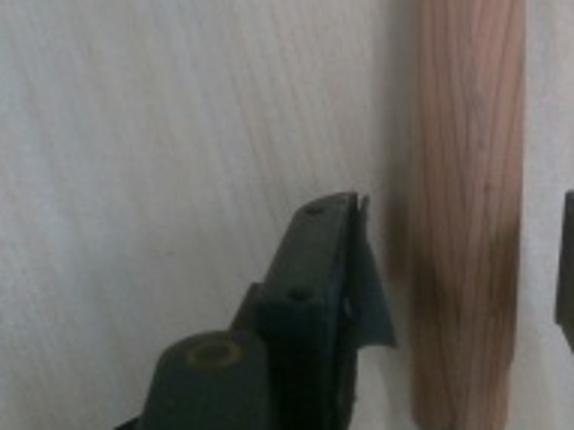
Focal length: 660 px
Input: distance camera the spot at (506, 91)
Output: about 8.5 cm
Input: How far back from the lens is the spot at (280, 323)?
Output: about 7.3 cm
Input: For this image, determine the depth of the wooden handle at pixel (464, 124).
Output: about 8.6 cm
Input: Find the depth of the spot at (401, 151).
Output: about 12.2 cm
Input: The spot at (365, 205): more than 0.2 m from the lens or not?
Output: no
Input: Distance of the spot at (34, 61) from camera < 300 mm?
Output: yes
